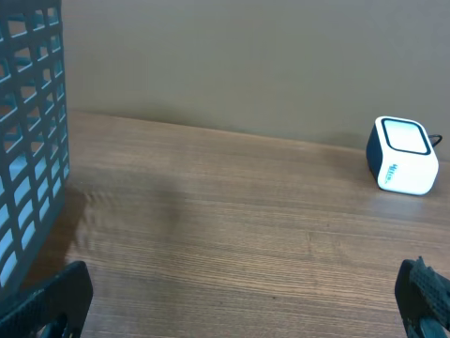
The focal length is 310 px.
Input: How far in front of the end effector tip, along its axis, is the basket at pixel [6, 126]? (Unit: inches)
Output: 4.7 in
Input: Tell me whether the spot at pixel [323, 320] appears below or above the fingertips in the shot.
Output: Below
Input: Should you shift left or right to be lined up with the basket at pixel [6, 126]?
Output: Left
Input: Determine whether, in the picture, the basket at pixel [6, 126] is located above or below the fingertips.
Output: Above
